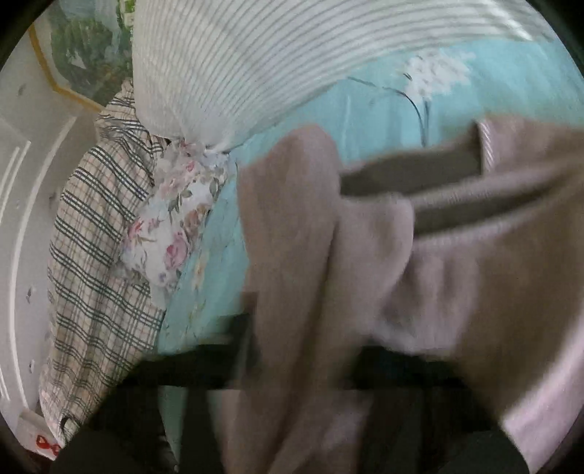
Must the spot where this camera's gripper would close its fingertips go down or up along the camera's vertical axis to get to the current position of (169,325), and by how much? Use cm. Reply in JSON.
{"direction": "down", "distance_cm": 17.5}

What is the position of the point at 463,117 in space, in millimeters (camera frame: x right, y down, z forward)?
(113, -80, 96)

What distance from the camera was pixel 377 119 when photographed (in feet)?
0.498

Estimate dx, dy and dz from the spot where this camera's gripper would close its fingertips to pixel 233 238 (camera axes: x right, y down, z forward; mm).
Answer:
(-84, -41, 197)

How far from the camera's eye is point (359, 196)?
0.147 meters

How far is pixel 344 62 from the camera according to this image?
6.69 inches

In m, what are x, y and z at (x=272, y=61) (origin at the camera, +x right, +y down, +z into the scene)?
(-0.020, -0.212, 0.201)

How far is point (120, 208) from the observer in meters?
0.512

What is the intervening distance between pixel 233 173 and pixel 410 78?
0.341 metres

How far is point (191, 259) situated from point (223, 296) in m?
0.240

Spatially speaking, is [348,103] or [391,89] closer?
[391,89]

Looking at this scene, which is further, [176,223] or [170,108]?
[176,223]

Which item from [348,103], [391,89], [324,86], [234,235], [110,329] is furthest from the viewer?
[110,329]

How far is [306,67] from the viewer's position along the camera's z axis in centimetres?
19.6

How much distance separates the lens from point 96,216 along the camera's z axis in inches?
17.60

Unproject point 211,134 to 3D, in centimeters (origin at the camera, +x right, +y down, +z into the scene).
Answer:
(-16.7, -23.0, 42.4)

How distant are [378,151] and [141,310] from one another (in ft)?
2.226

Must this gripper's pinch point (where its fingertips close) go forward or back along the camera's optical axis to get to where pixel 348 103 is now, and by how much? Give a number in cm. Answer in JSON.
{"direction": "forward", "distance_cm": 5.2}

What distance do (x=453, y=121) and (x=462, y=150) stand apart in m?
0.029

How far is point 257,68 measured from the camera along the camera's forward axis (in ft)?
0.714

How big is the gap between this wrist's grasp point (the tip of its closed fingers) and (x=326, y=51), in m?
0.234

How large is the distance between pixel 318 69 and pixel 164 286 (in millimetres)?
594

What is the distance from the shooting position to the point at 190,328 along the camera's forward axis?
1.204ft

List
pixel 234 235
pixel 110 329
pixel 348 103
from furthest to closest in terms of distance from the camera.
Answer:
pixel 110 329 > pixel 234 235 > pixel 348 103

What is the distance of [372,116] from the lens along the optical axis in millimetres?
157

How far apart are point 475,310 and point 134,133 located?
784 millimetres

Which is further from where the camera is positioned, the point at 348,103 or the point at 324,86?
the point at 324,86
